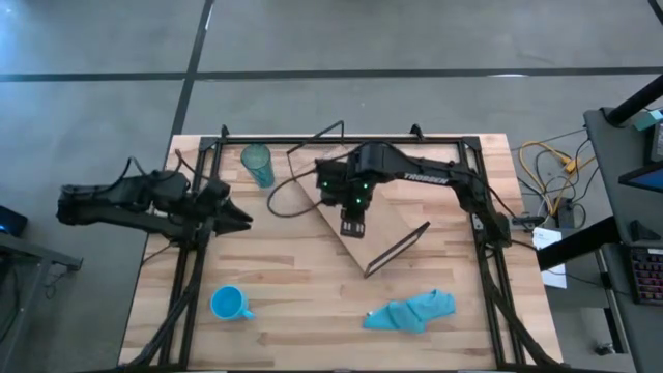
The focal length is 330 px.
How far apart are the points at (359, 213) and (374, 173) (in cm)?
17.6
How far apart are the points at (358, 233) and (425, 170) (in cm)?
20.5
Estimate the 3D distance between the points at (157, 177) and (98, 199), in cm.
18.0
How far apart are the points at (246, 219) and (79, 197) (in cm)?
35.6
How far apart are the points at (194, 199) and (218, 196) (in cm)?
5.8
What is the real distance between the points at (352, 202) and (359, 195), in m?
0.037
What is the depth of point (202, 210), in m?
0.719
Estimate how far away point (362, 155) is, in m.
0.654
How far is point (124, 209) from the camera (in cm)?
85.2
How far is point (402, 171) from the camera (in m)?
0.646
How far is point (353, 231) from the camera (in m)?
0.738
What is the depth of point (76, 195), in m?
0.717
